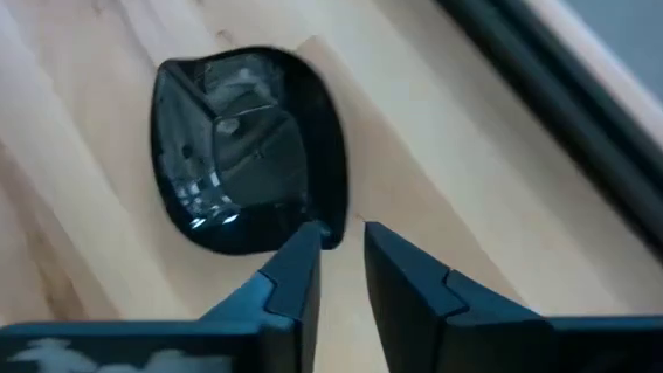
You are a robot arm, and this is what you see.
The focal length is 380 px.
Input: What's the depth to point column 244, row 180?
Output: Approximately 16.1 centimetres.
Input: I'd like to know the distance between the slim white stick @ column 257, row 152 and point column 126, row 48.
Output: I can't tell, because I don't see any slim white stick.
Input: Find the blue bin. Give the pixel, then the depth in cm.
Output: I can't tell, because I don't see any blue bin.
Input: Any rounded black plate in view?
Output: yes
